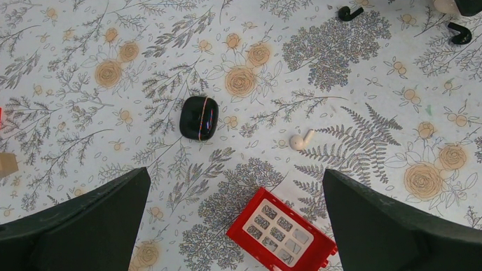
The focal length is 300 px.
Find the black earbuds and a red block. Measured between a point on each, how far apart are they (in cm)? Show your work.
Black earbuds: pixel (349, 13), depth ≈ 36.2 cm
Red block: pixel (281, 239), depth ≈ 34.0 cm
Offset across the image ≈ 27.9 cm
Depth offset = 36.2 − 34.0 = 2.2 cm
Total distance = √(offset across the image² + depth offset²) = √(27.9² + 2.2²) = 28.0 cm
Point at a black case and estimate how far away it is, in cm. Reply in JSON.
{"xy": [199, 117], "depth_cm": 35.3}
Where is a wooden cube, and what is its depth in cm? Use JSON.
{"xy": [0, 164], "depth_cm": 38.4}
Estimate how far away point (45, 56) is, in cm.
42.7
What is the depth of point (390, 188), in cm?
33.2
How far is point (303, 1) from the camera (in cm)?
38.1
